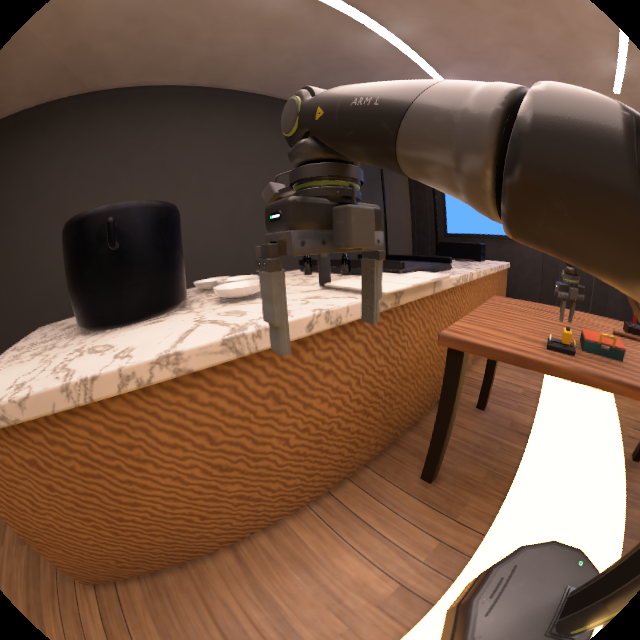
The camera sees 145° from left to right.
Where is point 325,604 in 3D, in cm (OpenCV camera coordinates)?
(2.0, 101.7, 48.2)

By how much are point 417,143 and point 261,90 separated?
3.419m

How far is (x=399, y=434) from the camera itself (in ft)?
4.484

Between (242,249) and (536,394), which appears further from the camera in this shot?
(242,249)

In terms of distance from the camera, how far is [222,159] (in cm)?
217.2

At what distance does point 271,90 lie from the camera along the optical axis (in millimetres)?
2117

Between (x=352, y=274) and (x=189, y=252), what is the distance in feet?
5.527

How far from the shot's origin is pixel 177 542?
0.573m

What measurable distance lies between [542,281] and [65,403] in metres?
4.705

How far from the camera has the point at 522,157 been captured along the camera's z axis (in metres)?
0.050

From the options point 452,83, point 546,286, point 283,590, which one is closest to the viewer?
point 452,83

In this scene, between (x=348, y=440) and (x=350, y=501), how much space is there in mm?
326

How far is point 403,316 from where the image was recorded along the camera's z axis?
1.116 metres

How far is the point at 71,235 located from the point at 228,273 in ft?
6.430

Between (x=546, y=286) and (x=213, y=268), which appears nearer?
(x=213, y=268)

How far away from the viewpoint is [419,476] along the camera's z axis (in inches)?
41.79

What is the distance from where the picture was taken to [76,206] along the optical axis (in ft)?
4.471

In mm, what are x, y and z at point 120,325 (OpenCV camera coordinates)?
(-751, 21, 743)

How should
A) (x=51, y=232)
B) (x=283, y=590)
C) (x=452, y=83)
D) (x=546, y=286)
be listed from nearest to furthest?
(x=452, y=83) → (x=283, y=590) → (x=51, y=232) → (x=546, y=286)

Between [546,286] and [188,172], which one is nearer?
[188,172]

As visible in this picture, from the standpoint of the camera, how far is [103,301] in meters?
0.674

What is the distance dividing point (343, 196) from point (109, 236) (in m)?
0.803

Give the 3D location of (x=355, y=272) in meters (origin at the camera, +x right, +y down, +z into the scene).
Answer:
(0.217, -0.291, 1.516)
